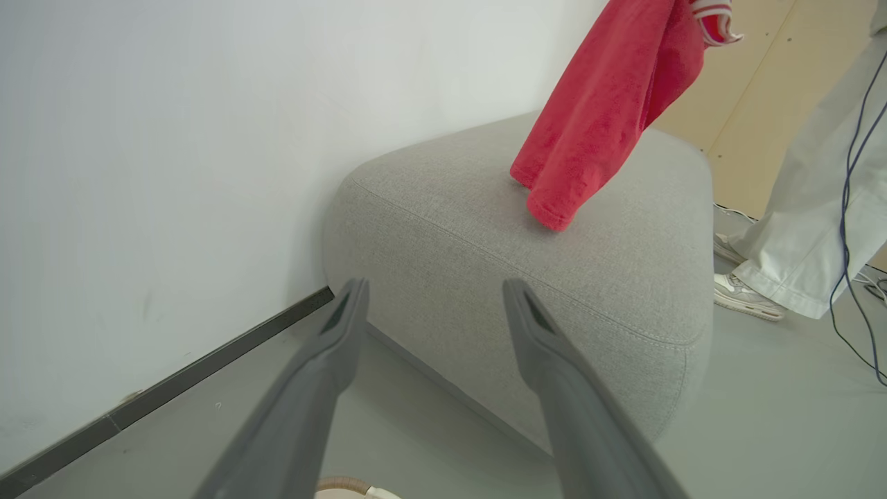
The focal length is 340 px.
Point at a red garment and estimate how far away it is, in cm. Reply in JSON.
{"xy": [603, 103], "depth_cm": 32.4}
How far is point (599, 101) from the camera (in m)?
0.327
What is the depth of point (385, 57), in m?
0.539
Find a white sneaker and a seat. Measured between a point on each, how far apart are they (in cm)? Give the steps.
White sneaker: pixel (744, 294), depth ≈ 94.4 cm
Seat: pixel (486, 229), depth ≈ 41.4 cm
Difference across the image ≈ 83.0 cm
Depth difference = 94.4 − 41.4 = 53.0 cm
Straight-line distance = √(difference across the image² + depth difference²) = √(83.0² + 53.0²) = 98.5 cm
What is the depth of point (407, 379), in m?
0.619
